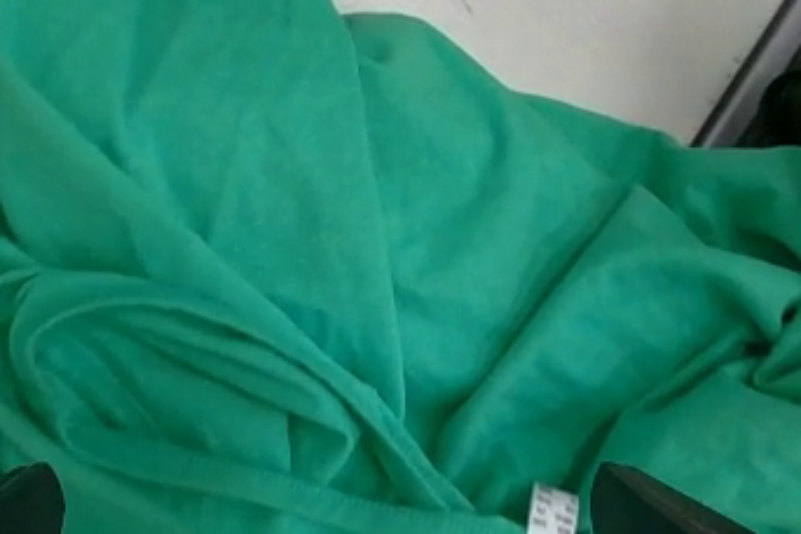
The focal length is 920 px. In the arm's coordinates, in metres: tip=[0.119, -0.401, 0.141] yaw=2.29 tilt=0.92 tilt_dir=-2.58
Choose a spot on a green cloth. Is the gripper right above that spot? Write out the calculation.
Green cloth: pixel (216, 247)
Going straight down, the gripper lands at: (250, 448)
Gap right in the picture ~ -0.011 m
Gap up in the picture ~ 0.055 m
Picture right, in the arm's axes = (cos(yaw), sin(yaw)) = (cos(2.29), sin(2.29)) = (-0.659, 0.752)
Picture up, in the arm's axes = (-sin(yaw), cos(yaw)) = (-0.752, -0.659)
Move = gap right * picture right + gap up * picture up = -0.011 * (-0.659, 0.752) + 0.055 * (-0.752, -0.659) = (-0.034, -0.045) m
Goal = tip + move = (0.119, -0.401) + (-0.034, -0.045) = (0.085, -0.446) m
Distance to move = sqrt((-0.034)**2 + (-0.045)**2) = 0.056 m
Lined up (within 0.02 m)? 0.056 >= 0.02, so no
